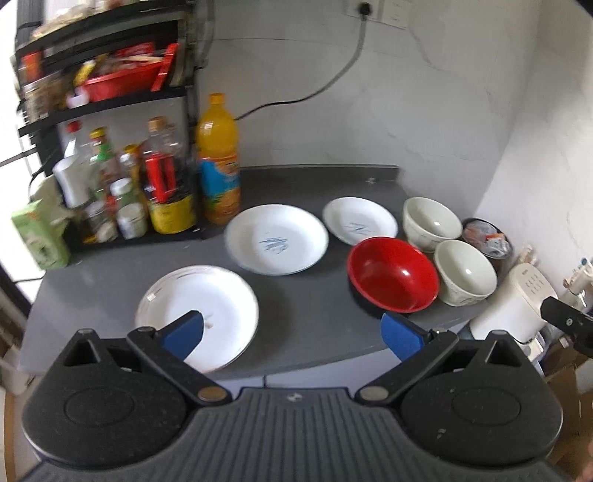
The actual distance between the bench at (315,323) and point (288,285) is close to 0.093 m.
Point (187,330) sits 0.113 m from the camera.
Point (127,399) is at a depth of 0.049 m.
